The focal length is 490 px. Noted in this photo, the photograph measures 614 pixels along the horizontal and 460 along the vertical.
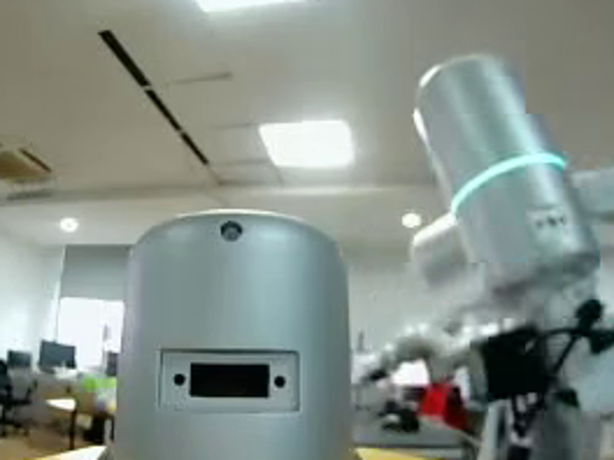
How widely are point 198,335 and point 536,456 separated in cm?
24.5

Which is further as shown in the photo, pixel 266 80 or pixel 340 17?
pixel 266 80

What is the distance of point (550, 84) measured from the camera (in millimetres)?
2723

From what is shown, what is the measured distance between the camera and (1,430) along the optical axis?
4050 mm

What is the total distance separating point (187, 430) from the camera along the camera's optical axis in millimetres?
80

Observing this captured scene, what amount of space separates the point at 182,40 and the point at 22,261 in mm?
4180

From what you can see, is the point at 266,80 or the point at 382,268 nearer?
the point at 266,80

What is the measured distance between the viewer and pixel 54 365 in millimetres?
5148

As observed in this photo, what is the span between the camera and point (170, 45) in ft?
8.26

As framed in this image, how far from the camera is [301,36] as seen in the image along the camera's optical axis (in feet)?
8.17

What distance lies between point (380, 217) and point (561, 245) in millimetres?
4476

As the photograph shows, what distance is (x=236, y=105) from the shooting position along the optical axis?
3.13m

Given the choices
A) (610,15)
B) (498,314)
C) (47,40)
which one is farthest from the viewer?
(47,40)

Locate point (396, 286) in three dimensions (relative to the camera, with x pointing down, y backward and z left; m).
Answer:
(0.565, -4.878, -0.904)

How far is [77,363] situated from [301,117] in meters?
4.07

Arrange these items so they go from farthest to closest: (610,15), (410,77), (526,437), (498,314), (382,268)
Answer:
(382,268) → (410,77) → (610,15) → (498,314) → (526,437)

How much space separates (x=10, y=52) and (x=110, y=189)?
2129mm

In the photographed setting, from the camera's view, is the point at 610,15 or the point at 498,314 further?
the point at 610,15

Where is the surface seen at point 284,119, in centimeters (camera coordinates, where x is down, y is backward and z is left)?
(-75.1, -330.1, 14.1)

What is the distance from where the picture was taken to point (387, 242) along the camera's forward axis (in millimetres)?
5160

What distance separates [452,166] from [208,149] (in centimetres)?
353.6

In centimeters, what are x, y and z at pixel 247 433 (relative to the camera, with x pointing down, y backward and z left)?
(3.5, -8.0, 1.0)

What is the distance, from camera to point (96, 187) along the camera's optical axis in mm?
4369
